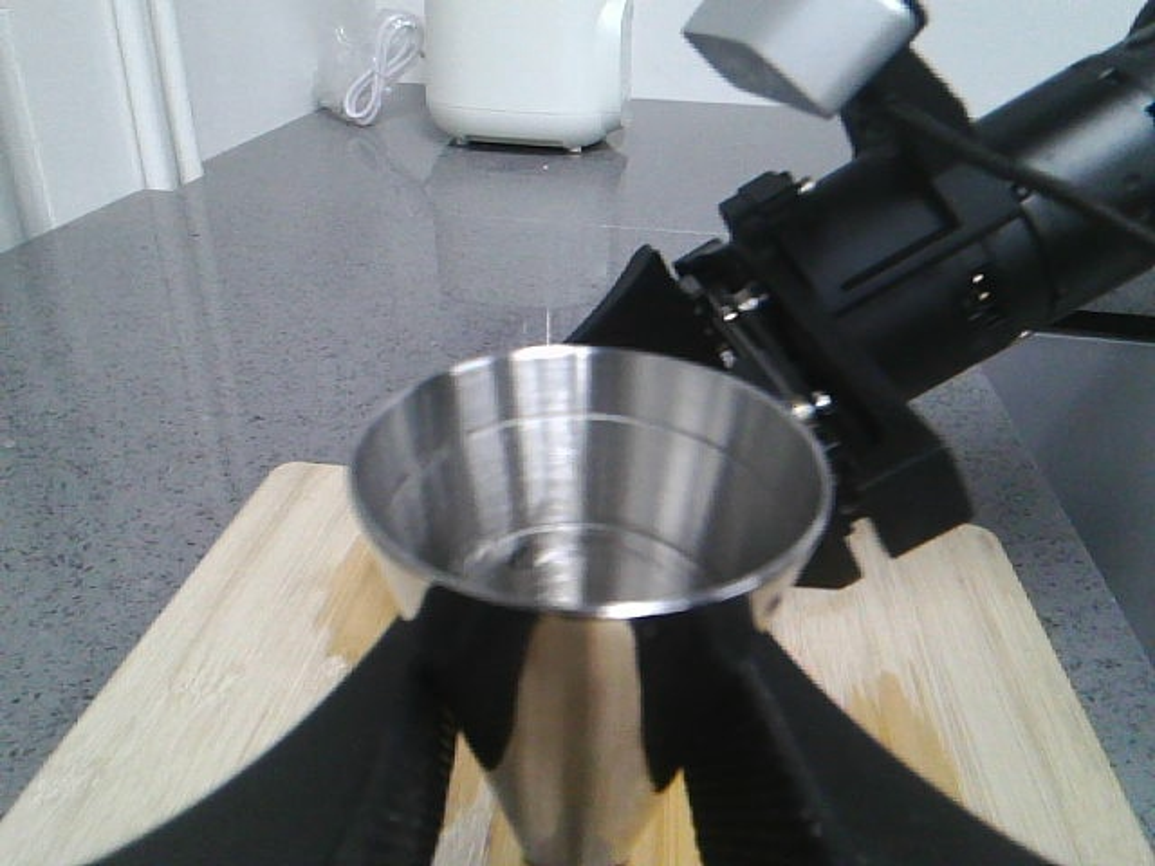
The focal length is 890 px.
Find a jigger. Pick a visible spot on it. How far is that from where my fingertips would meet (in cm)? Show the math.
Where the fingertips would meet: at (575, 649), depth ≈ 11.6 cm
Jigger: at (560, 500), depth ≈ 11.4 cm
Forward = object depth − fingertip depth = 11.4 − 11.6 = -0.2 cm
Right of the fingertips ≈ -0.2 cm
Down from the fingertips ≈ -2.0 cm
Straight-line distance = √(forward² + right² + down²) = √((-0.2)² + (-0.2)² + (-2.0)²) = 2.0 cm
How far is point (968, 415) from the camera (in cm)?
45.4
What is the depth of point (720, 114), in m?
1.154
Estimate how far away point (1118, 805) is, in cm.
23.1
